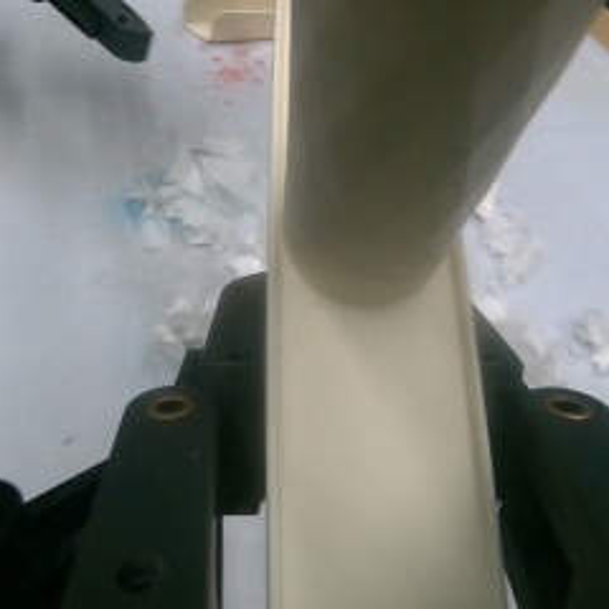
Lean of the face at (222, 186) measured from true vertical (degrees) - 89°
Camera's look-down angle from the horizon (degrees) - 52°
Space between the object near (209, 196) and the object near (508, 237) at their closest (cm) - 12 cm
